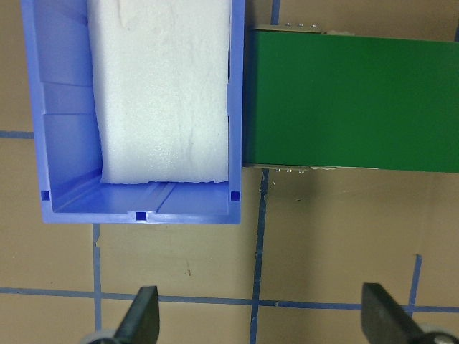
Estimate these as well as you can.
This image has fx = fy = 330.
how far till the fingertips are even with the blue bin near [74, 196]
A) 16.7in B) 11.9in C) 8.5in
C
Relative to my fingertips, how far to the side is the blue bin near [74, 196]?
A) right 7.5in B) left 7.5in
B
